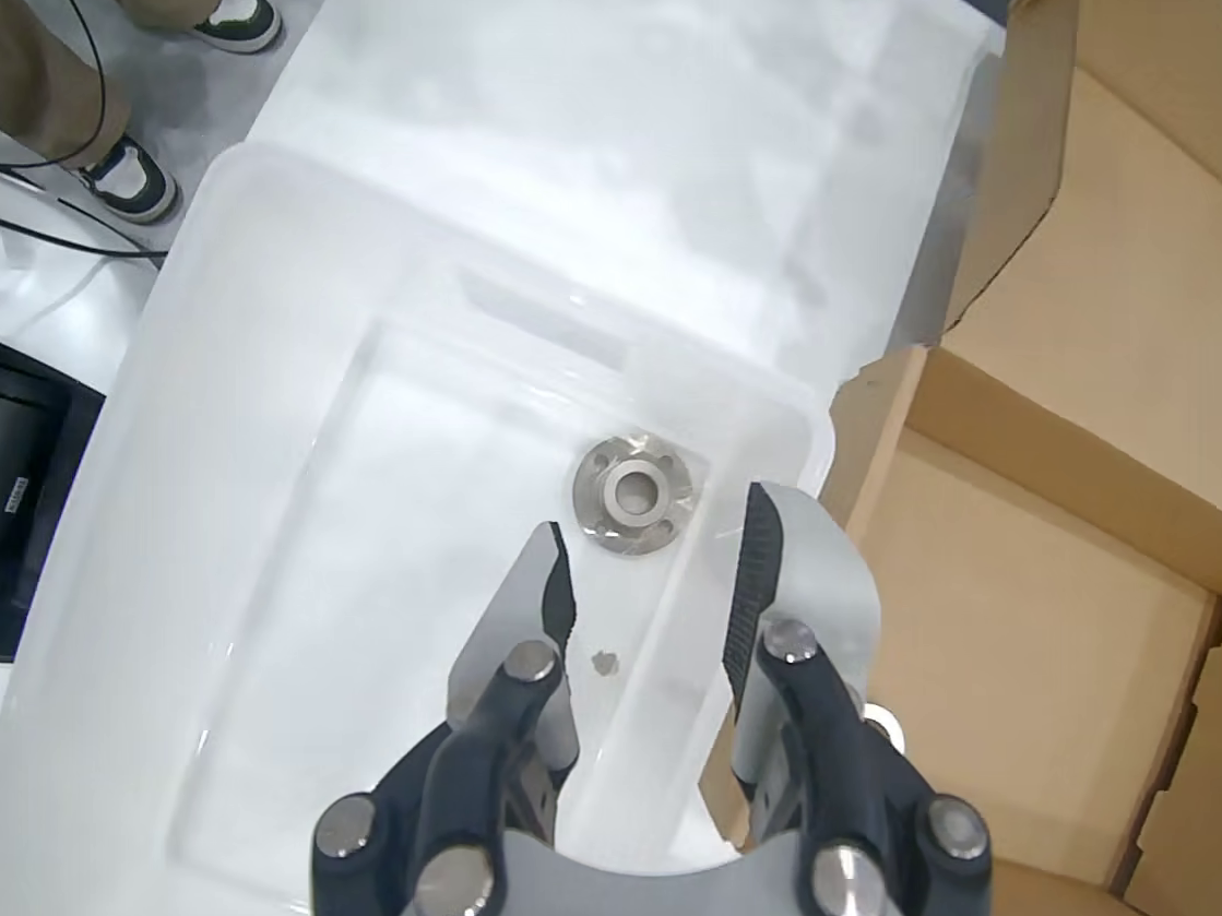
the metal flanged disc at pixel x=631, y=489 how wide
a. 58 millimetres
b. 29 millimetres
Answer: a. 58 millimetres
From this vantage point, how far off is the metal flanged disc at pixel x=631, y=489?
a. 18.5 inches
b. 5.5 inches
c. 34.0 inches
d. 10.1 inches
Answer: d. 10.1 inches
